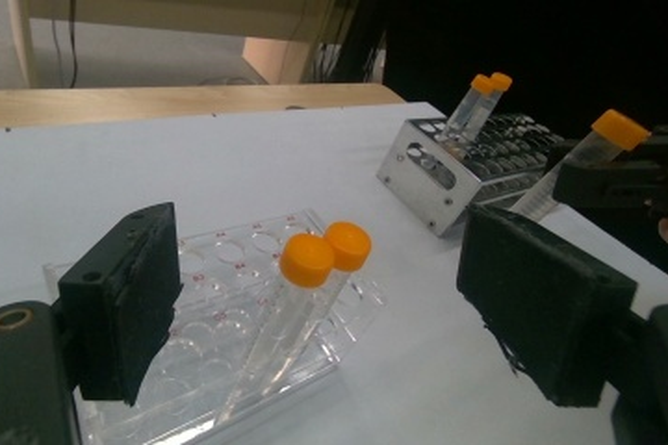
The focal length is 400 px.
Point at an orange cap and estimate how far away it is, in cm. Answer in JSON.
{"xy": [307, 256], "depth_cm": 15.7}
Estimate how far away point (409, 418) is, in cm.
25.3
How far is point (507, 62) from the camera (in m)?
1.102
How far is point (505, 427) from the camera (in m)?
0.268
